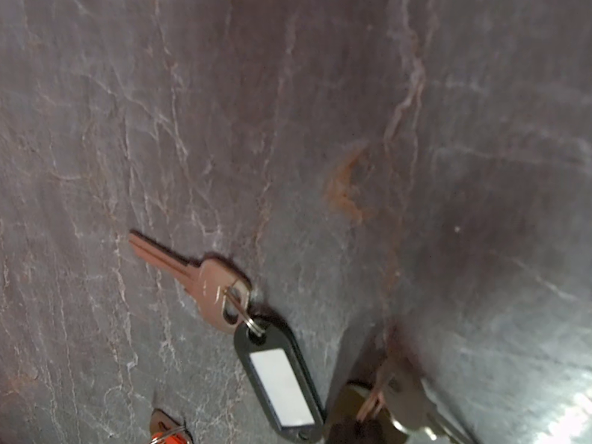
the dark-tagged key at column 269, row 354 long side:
4.8 centimetres
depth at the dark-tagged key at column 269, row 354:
13.2 centimetres
